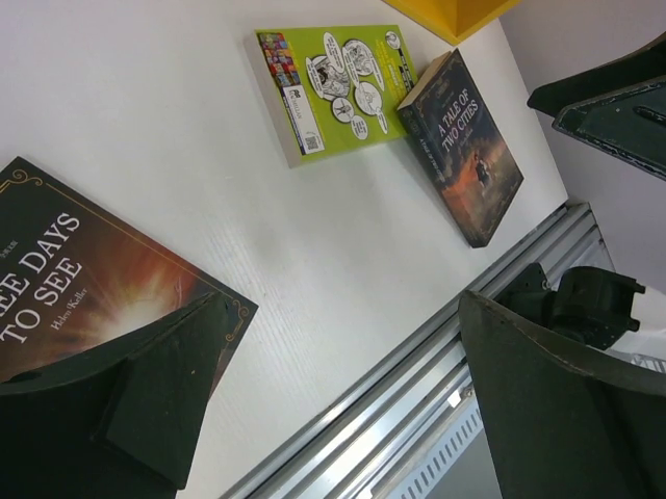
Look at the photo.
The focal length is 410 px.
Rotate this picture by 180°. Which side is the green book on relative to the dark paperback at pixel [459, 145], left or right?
right

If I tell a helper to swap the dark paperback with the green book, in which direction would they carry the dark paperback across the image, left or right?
left

